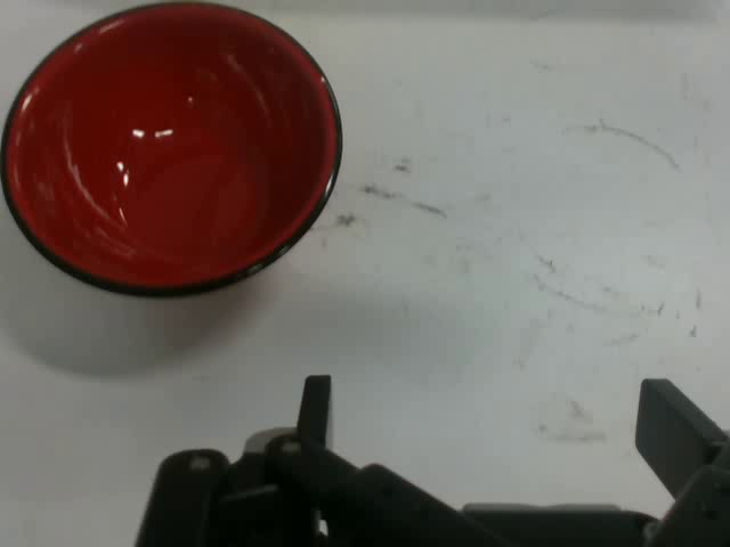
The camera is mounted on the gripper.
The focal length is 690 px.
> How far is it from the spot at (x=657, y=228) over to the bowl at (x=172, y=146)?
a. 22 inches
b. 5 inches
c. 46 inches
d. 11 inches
d. 11 inches
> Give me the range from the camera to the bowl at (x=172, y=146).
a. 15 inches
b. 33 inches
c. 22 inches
a. 15 inches
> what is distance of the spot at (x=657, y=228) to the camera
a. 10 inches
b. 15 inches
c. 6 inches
b. 15 inches
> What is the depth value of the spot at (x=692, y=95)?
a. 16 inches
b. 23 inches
a. 16 inches
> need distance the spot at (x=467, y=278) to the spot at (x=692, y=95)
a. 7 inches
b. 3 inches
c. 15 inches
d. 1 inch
a. 7 inches
